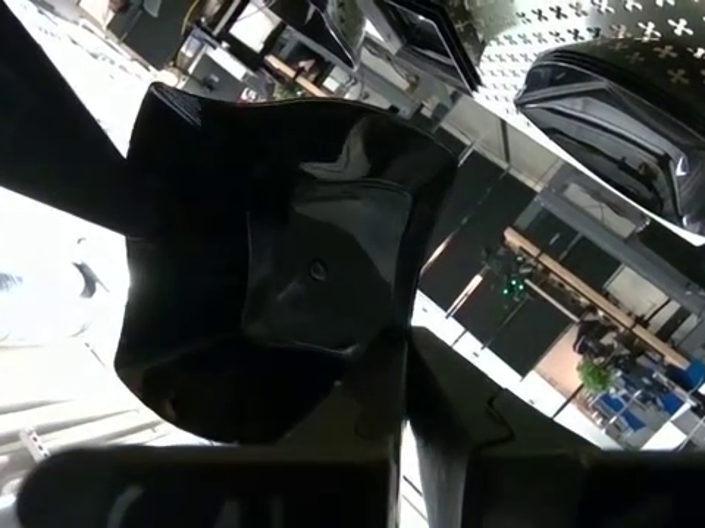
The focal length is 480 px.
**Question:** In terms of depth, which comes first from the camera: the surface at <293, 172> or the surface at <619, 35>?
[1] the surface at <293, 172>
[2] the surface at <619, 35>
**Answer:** [1] the surface at <293, 172>

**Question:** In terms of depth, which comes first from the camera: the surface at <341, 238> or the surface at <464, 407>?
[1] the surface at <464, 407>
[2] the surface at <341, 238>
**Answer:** [1] the surface at <464, 407>

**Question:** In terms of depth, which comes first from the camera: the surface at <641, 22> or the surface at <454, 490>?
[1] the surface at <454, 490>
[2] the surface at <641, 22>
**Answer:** [1] the surface at <454, 490>

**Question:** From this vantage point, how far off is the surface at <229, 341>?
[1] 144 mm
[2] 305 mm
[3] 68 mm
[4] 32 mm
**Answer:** [1] 144 mm

